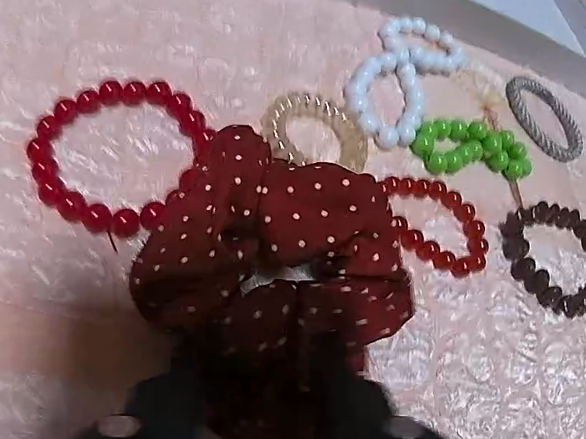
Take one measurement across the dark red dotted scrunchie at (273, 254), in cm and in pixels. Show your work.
True span ≈ 6.8 cm
Edge pixels: (214, 372), (349, 170)
Apparent span = √((349 − 214)² + (372 − 170)²) = 243 px
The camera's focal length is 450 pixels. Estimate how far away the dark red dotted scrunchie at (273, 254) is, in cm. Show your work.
Depth = focal length × true span / apparent span = 450 × 6.8 / 243 = 12.6 cm
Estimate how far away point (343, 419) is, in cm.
8.2
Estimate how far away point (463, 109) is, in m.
0.20
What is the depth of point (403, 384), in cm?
13.8
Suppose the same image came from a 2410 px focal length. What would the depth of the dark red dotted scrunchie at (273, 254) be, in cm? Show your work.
Depth = focal length × true span / apparent span = 2410 × 6.8 / 243 = 67.4 cm
